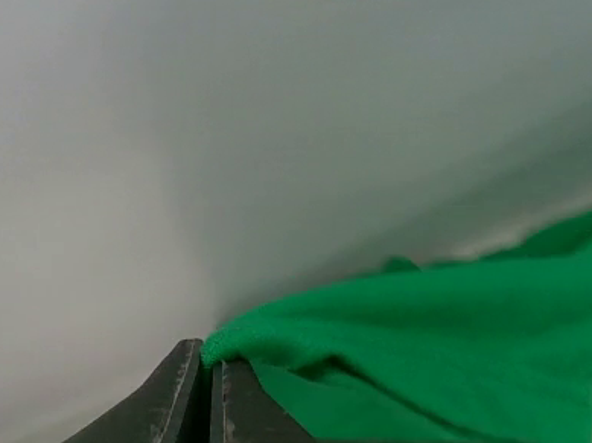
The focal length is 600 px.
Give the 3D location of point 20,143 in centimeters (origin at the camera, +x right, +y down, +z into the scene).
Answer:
(-16.0, -4.6, 33.6)

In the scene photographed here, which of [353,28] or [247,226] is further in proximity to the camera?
[247,226]

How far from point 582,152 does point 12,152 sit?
1.416 ft

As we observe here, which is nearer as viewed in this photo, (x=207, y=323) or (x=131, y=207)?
(x=131, y=207)

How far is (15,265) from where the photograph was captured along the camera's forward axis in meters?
0.385

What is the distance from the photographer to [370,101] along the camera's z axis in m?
0.408

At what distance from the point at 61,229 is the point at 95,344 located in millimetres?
121

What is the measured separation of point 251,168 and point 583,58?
0.245 metres

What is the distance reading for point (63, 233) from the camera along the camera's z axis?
1.257ft

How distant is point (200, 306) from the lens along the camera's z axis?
1.543ft

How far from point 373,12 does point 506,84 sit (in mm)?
125

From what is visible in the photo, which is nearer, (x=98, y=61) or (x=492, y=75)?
(x=98, y=61)

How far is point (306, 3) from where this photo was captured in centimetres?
35.1

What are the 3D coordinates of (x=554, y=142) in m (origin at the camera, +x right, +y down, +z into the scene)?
(0.199, -0.060, 0.494)

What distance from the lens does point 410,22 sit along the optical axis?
1.255 ft

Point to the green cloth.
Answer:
(432, 355)

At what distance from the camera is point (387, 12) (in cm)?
37.3

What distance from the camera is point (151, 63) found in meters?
0.337
